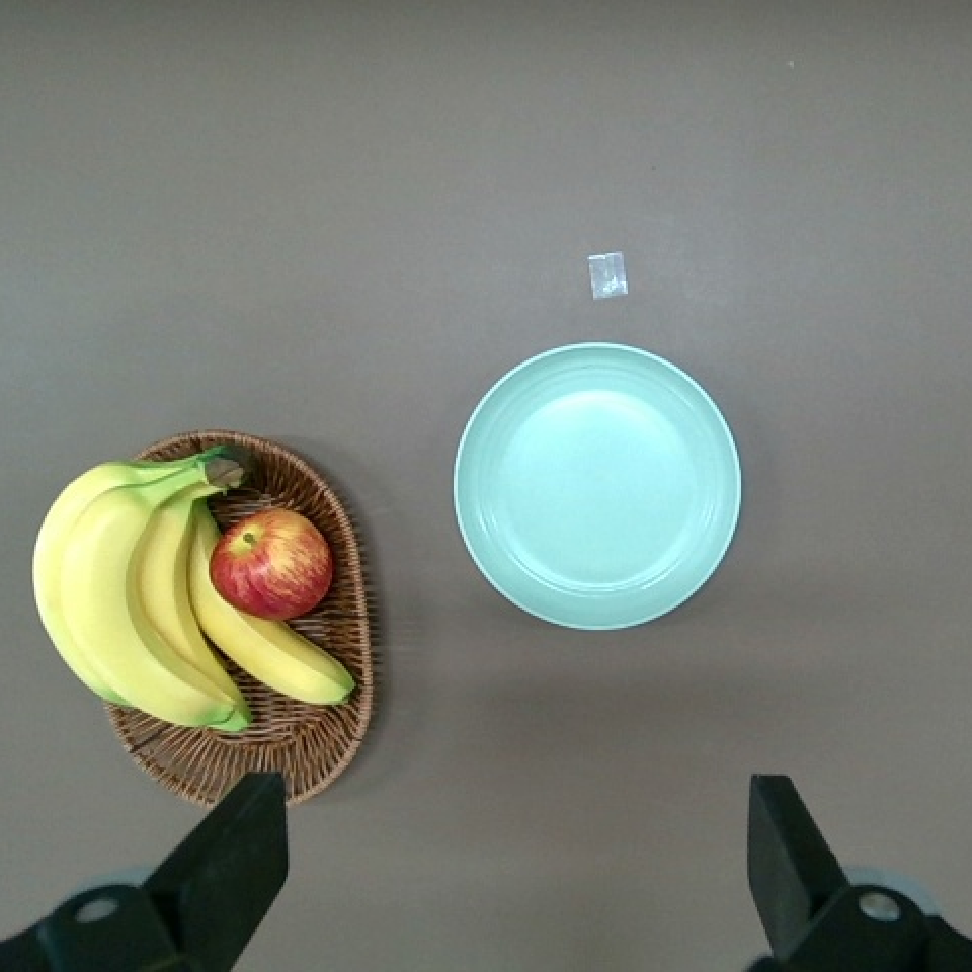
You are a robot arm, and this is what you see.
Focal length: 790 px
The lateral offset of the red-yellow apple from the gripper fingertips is 18.4 cm to the left.
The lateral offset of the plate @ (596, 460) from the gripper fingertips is 2.9 cm to the right.
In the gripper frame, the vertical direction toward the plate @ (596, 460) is up.
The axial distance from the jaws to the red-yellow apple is 34.6 cm.
